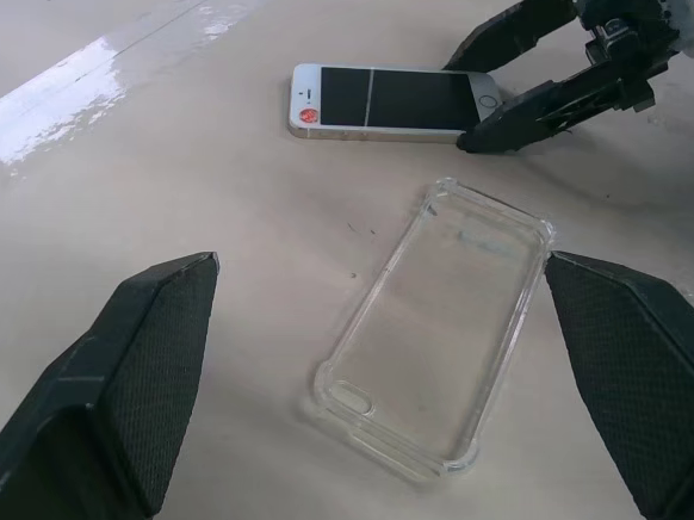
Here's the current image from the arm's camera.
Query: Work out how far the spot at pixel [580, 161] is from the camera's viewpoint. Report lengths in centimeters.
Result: 23.9 centimeters
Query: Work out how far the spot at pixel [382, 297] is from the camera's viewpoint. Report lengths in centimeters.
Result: 18.9 centimeters
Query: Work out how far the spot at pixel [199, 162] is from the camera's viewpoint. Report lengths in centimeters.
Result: 22.5 centimeters
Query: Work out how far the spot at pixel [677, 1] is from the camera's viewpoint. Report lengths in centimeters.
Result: 18.2 centimeters
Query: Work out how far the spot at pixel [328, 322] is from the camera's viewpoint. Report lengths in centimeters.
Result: 18.1 centimeters
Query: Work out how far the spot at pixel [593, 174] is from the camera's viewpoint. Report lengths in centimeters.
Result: 23.4 centimeters
